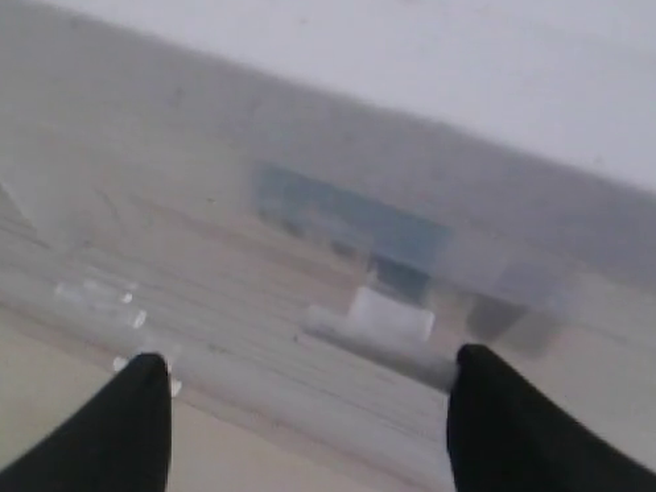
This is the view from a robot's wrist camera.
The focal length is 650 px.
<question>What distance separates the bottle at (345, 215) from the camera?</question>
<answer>About 10.4 cm</answer>
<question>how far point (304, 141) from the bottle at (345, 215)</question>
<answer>About 1.8 cm</answer>
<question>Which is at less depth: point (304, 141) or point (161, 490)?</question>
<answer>Point (304, 141)</answer>
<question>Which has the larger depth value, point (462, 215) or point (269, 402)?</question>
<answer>Point (269, 402)</answer>
